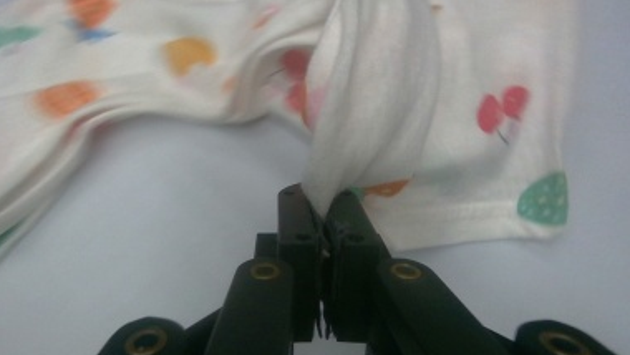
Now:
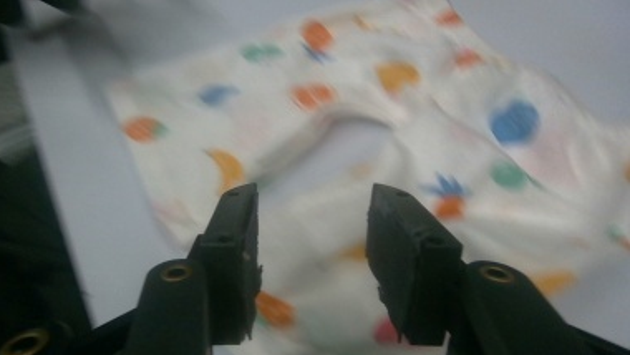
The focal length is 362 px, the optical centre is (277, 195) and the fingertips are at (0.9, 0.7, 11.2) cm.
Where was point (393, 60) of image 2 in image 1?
[188, 37]
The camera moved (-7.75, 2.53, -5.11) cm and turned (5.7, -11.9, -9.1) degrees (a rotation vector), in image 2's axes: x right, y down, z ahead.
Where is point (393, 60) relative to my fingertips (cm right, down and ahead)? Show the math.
Same point in image 1: (188, 37)
Lens distortion: small
Corrected for the turn = (188, 37) rotated by (-5.7, 11.9, 9.1) degrees = (288, 76)
Parallax in x = 288 - 393 = -105 px
Pixels from centre = 288 - 277 = 11 px
Depth = (focal length · move right - pixels from centre · move ahead) / parallax = (362 · (-7.75) - 11 · (-5.11)) / (-105) = (-2805.5 - (-56.21)) / (-105) = -2749.29 / (-105) = 26.2 cm
Right of the camera = (x - centre x) · depth / focal length = (393 - 277) · 26.2 / 362 = 8.4 cm
Down from the camera = (y - centre y) · depth / focal length = (60 - 195) · 26.2 / 362 = -9.8 cm
Offset = (right, down, depth) - fingertips = (8.4, -9.8, 26.2) - (0.9, 0.7, 11.2) = (7.5, -10.5, 15.0) cm
If I closed now, would that point be between the fingertips? no
